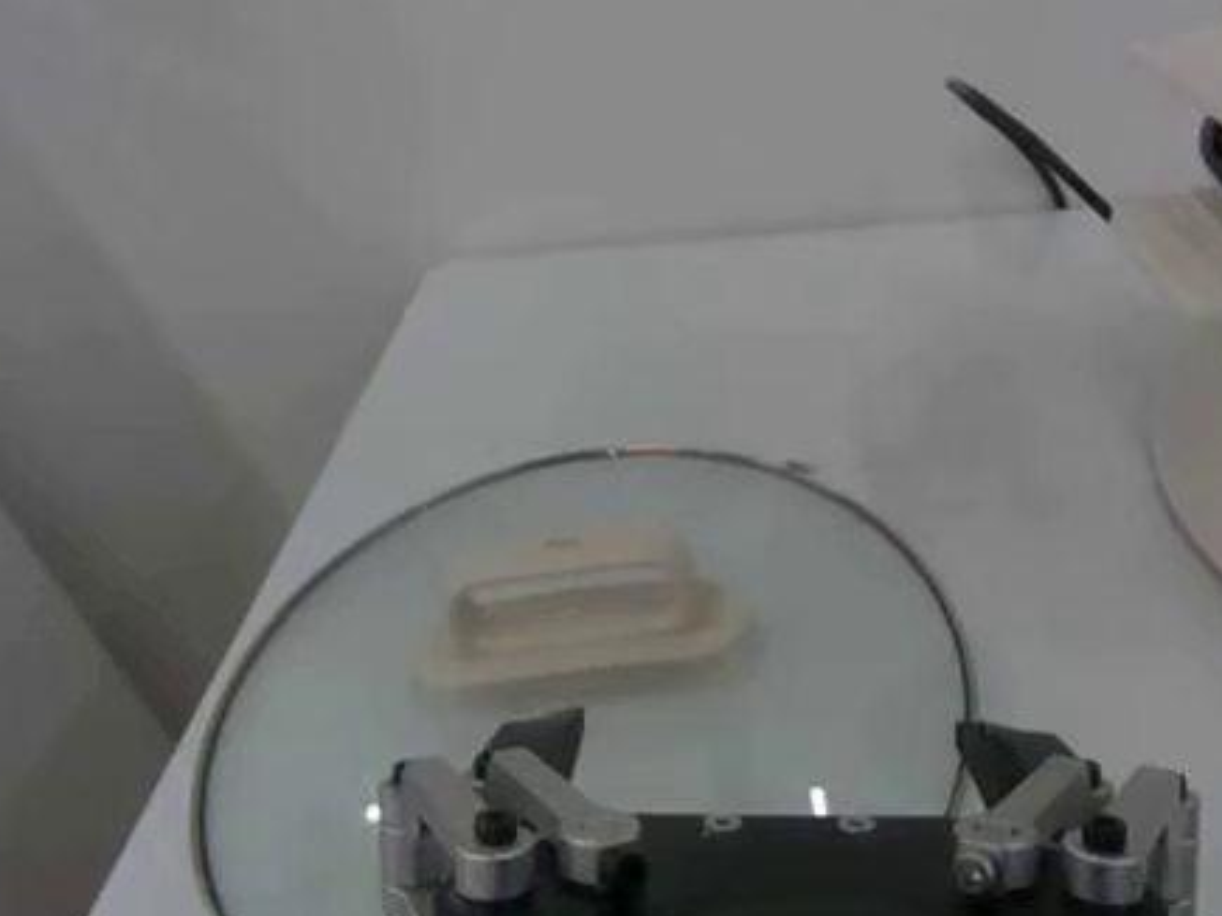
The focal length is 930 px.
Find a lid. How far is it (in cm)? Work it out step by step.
Pixel: (397, 630)
Opposite edges: (199, 843), (919, 563)
Apparent span = √((919 - 199)² + (843 - 563)²) = 773 px
True span ≈ 28.9 cm
Depth = focal length × true span / apparent span = 930 × 28.9 / 773 = 34.8 cm
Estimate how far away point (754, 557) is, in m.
0.404
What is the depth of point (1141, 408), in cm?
48.0
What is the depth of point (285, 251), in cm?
65.1
